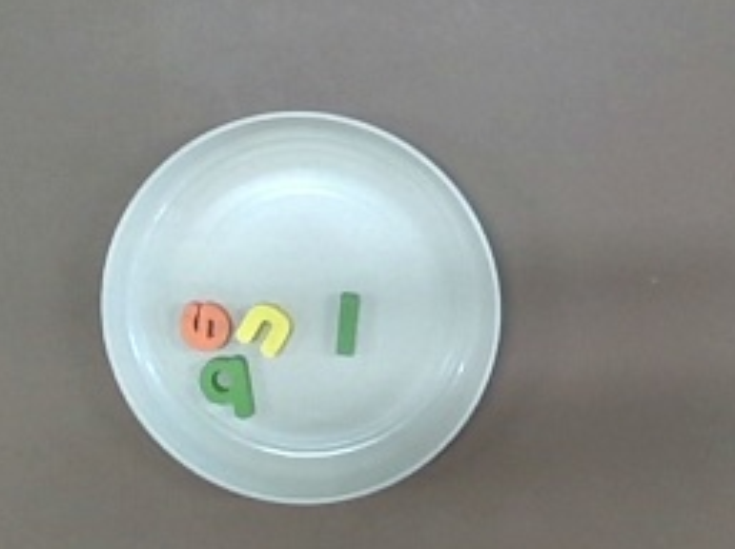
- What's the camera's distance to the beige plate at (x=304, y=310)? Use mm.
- 571mm
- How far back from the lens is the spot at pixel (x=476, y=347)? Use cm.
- 55.3cm
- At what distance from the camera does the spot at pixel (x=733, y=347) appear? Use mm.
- 560mm
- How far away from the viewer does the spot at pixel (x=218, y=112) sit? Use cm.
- 56.2cm
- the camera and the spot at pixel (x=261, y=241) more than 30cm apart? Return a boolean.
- true
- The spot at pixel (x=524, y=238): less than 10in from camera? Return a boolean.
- false
